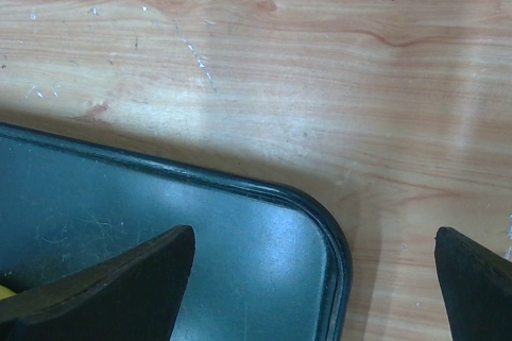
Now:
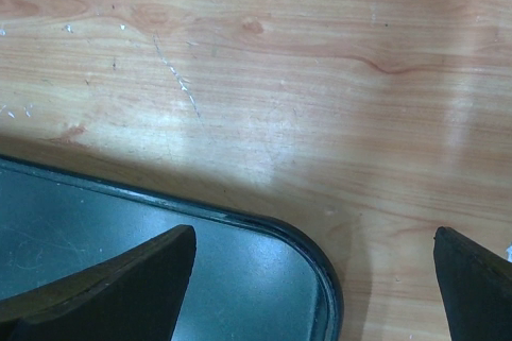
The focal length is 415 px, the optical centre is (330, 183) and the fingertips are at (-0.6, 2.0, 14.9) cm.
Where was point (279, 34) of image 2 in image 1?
[292, 11]
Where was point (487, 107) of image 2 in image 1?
[490, 77]
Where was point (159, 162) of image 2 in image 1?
[178, 136]
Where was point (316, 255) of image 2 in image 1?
[328, 222]
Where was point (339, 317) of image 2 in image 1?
[348, 284]
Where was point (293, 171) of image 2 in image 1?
[305, 143]
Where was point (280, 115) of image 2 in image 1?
[292, 88]
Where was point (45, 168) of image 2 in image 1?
[71, 141]
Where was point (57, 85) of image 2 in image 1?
[83, 65]
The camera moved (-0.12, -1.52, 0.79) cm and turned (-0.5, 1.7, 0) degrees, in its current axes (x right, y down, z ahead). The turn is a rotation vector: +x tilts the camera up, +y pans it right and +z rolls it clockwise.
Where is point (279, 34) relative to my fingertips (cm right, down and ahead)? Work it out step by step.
Same point in image 1: (292, 11)
Lens distortion: small
With the camera's turn undone = (292, 11) rotated by (0.5, -1.7, 0) degrees = (279, 6)
Disparity in y = 6 - 34 = -28 px
Pixels from centre = 6 - 183 = -177 px
Depth = (focal length * move down - pixels from centre * move ahead) / disparity = (415 * (-1.52) - (-177) * 0.79) / (-28) = (-630.8 - (-139.83)) / (-28) = -490.97 / (-28) = 17.5 cm
Right of the camera = (x - centre x) * depth / focal length = (279 - 330) * 17.5 / 415 = -2.2 cm
Down from the camera = (y - centre y) * depth / focal length = (34 - 183) * 17.5 / 415 = -6.3 cm
From the fingertips = (right, down, depth) - fingertips = (-2.2, -6.3, 17.5) - (-0.6, 2.0, 14.9) = (-1.6, -8.3, 2.6) cm
If I closed now, would that point be between the fingertips? no
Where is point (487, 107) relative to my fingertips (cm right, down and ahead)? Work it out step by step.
Same point in image 1: (490, 77)
Lens distortion: small
With the camera's turn undone = (490, 77) rotated by (0.5, -1.7, 0) degrees = (476, 74)
Disparity in y = 74 - 107 = -33 px
Pixels from centre = 74 - 183 = -109 px
Depth = (focal length * move down - pixels from centre * move ahead) / disparity = (415 * (-1.52) - (-109) * 0.79) / (-33) = (-630.8 - (-86.11)) / (-33) = -544.69 / (-33) = 16.5 cm
Right of the camera = (x - centre x) * depth / focal length = (487 - 330) * 16.5 / 415 = 6.2 cm
Down from the camera = (y - centre y) * depth / focal length = (107 - 183) * 16.5 / 415 = -3.0 cm
From the fingertips = (right, down, depth) - fingertips = (6.2, -3.0, 16.5) - (-0.6, 2.0, 14.9) = (6.8, -5.0, 1.6) cm
If I closed now, would that point be between the fingertips? no
